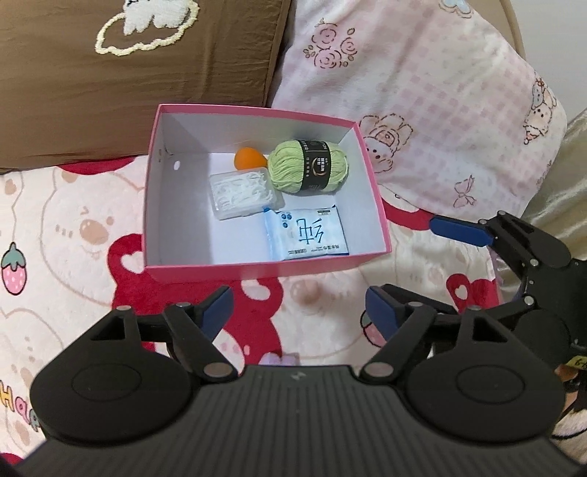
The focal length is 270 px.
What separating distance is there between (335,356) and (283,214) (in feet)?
0.699

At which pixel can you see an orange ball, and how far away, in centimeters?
(247, 157), 37.2 centimeters

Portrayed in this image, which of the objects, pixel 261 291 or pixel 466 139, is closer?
pixel 261 291

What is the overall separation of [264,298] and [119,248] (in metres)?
0.205

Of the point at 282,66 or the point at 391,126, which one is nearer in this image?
the point at 282,66

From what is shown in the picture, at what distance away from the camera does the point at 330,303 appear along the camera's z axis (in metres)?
0.382

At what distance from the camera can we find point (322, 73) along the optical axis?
0.325m

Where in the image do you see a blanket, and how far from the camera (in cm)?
(73,228), 28.1 cm

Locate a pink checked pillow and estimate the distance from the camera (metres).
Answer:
(421, 91), 0.348 metres

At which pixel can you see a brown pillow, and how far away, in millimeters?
(128, 73), 238 millimeters

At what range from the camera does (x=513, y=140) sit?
0.401 m

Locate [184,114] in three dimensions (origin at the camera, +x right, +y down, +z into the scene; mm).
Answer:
(-129, -131, 282)

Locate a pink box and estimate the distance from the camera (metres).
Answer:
(256, 269), 0.319 metres

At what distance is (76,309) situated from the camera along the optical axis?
25.1cm

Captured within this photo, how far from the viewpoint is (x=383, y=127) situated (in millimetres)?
397

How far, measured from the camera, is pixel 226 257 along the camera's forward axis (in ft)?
1.153

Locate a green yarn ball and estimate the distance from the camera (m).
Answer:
[308,167], 0.363 m

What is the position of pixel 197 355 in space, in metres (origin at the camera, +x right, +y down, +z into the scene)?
(-0.027, 0.035, 0.066)

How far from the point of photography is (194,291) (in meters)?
0.322

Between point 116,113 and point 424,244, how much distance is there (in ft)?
1.771

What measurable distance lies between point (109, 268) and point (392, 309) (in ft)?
1.092

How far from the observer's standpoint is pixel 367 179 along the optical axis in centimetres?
37.3
